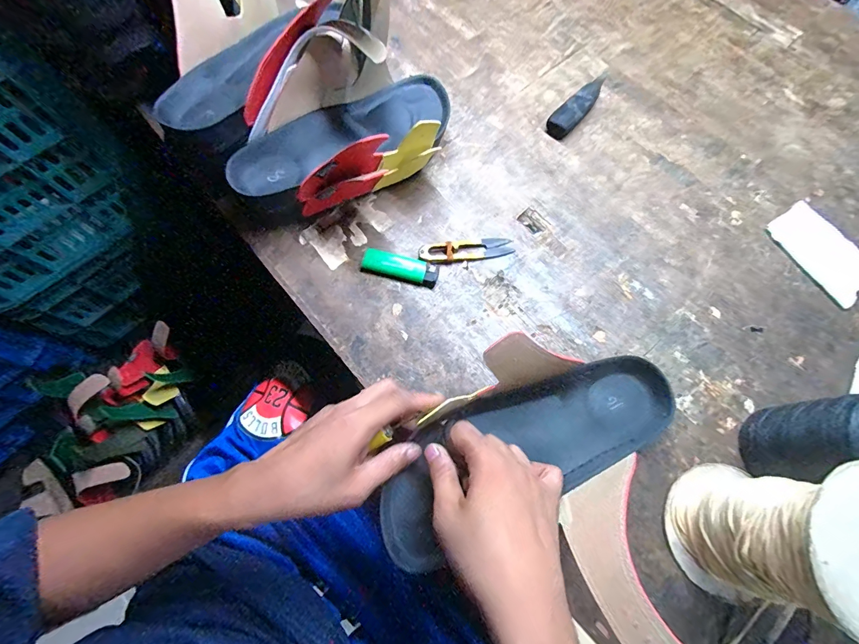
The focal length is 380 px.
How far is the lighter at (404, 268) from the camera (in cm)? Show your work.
Endpoints: (362, 258), (438, 277)
Actual size ~ 8.3 cm
Apparent size = sqrt((438 - 362)**2 + (277 - 258)**2) = 78 px
Distance = focal length * actual size / apparent size = 380 * 8.3 / 78 = 40.4 cm
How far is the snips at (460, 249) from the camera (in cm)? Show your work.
Endpoints: (418, 257), (512, 247)
Actual size ~ 10.3 cm
Apparent size = sqrt((512 - 418)**2 + (257 - 247)**2) = 95 px
Distance = focal length * actual size / apparent size = 380 * 10.3 / 95 = 41.2 cm
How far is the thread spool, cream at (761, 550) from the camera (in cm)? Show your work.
Endpoints: (667, 541), (858, 541)
Actual size ~ 13.3 cm
Apparent size = 858 - 667 = 191 px
Distance = focal length * actual size / apparent size = 380 * 13.3 / 191 = 26.5 cm
